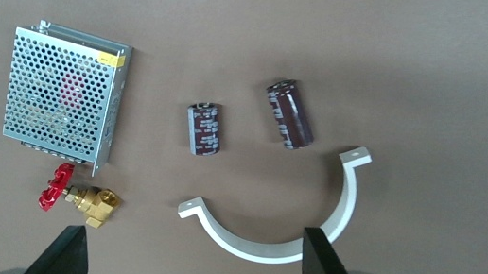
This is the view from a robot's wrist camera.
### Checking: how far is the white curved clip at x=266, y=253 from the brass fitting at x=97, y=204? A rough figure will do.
18 cm

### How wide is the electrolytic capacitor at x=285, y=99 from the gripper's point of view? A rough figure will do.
3 cm

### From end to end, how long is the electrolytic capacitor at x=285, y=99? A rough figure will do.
6 cm

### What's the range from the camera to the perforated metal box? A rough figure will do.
34 cm

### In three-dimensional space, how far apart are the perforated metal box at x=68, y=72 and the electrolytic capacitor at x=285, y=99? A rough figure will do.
20 cm

